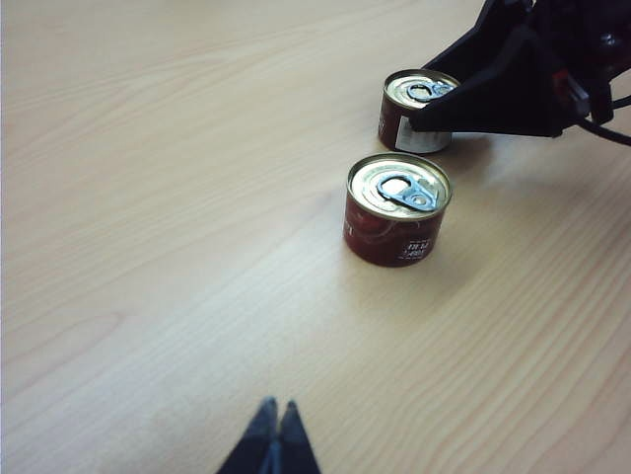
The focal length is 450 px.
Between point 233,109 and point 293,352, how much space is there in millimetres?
226

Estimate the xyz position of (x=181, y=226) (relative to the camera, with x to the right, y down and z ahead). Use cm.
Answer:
(-8.4, -0.7, 26.4)

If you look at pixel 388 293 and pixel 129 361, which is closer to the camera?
pixel 129 361

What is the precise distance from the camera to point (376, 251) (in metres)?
0.240

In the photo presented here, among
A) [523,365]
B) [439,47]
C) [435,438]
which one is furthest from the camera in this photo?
[439,47]

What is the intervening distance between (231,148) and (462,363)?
0.698 ft

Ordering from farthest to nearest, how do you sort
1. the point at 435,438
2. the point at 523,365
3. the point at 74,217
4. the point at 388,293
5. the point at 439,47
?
the point at 439,47, the point at 74,217, the point at 388,293, the point at 523,365, the point at 435,438

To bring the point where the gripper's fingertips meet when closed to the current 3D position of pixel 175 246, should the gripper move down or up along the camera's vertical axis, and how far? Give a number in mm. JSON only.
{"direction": "up", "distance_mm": 33}

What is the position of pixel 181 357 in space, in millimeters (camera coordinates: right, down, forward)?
(-64, 54, 204)

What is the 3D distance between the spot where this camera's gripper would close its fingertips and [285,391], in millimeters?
103

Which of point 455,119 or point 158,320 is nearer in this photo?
point 158,320

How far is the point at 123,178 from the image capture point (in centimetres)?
29.3

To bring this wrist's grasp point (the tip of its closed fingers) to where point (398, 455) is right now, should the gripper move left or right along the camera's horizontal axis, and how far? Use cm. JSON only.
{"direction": "right", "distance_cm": 3.9}

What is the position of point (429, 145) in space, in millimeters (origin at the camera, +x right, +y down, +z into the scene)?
(74, -65, 315)

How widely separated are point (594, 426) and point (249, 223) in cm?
19.7

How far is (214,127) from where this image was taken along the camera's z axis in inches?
13.40

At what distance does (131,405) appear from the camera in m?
0.188

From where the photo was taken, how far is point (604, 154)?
1.093 feet

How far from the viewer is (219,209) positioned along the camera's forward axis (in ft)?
0.903

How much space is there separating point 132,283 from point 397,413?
14.6cm

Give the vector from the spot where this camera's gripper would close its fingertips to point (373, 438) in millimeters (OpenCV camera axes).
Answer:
(29, 43, 86)

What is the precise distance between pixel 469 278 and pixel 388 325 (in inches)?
2.21

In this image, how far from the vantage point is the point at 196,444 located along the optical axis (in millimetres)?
177

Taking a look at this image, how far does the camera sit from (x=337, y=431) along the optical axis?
0.600 feet

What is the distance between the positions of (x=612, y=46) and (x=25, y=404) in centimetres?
33.4

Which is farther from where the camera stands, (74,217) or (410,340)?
(74,217)

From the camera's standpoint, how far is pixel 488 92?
0.853 ft
